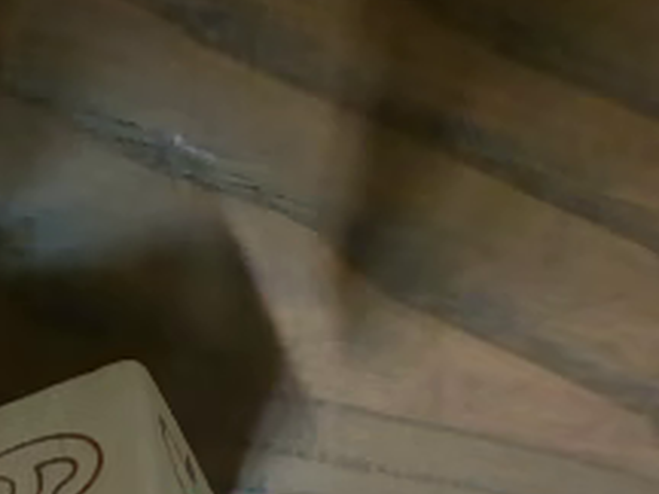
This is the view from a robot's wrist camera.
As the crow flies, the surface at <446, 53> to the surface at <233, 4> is 22mm.
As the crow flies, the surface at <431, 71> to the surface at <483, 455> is 53mm.
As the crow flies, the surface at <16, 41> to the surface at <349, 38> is 32mm.
